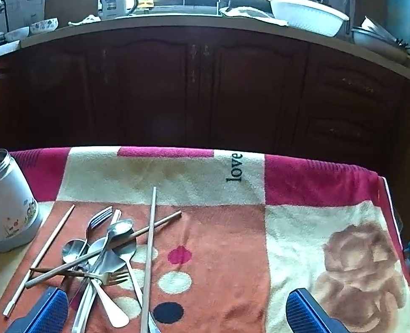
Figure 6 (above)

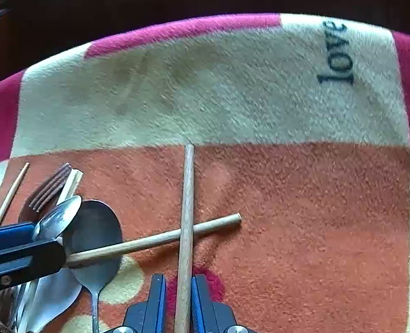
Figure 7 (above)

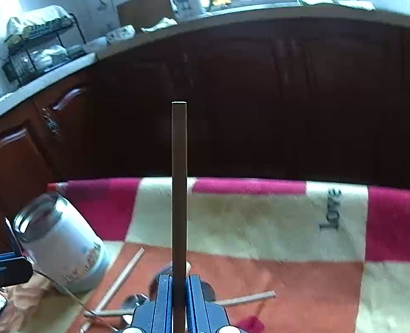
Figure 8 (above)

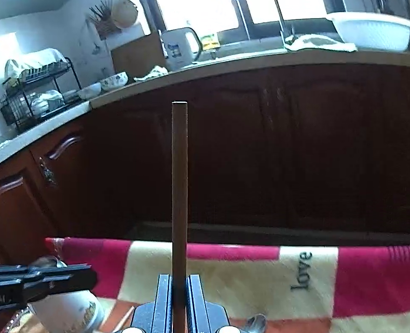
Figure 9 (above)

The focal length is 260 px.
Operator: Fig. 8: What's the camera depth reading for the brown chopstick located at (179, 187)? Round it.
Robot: 10 cm.
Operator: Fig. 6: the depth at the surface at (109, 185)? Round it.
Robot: 40 cm.
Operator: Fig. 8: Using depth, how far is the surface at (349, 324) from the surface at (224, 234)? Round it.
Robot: 19 cm.
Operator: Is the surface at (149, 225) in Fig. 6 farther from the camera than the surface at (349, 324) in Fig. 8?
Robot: Yep.
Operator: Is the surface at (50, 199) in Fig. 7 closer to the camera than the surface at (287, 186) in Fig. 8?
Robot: Yep.
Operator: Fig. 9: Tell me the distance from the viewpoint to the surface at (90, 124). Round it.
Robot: 115 cm.
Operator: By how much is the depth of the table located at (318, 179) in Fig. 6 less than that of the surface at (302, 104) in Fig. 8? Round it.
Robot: 46 cm.
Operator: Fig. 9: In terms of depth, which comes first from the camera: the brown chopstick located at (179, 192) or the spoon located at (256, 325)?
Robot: The brown chopstick.
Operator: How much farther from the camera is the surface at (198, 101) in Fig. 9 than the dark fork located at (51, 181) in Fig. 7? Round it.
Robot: 81 cm.
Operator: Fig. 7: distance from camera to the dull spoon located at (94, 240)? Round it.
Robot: 13 cm.
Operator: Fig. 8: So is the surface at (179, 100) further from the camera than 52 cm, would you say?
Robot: Yep.
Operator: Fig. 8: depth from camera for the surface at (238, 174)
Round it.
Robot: 120 cm.
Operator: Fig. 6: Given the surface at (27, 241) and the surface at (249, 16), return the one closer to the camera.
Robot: The surface at (27, 241).
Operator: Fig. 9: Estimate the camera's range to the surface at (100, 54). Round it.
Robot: 160 cm.
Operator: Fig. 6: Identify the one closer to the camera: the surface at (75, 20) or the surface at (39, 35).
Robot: The surface at (39, 35).
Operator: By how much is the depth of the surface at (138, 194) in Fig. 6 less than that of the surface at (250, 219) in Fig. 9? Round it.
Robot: 76 cm.
